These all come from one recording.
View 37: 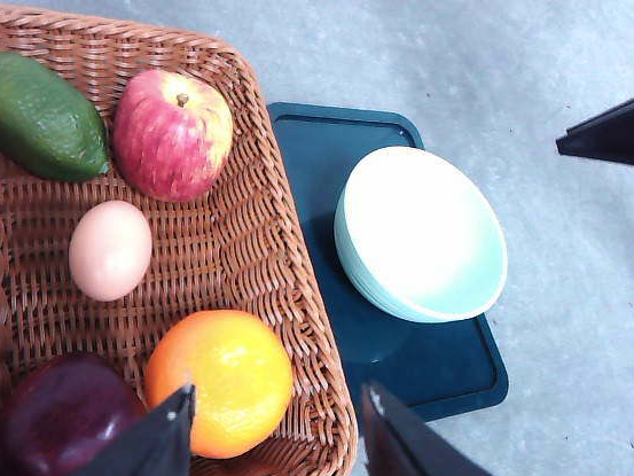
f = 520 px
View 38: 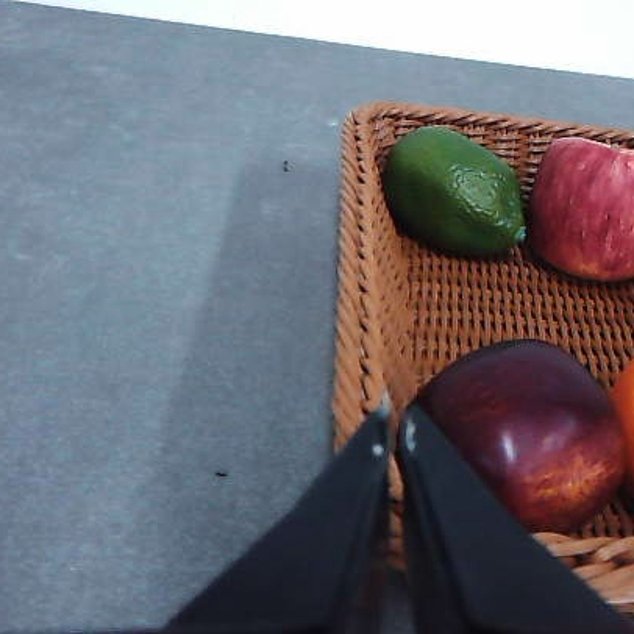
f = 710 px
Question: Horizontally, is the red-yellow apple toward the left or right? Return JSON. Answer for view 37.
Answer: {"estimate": "left"}

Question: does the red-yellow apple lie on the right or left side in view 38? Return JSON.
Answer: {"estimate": "right"}

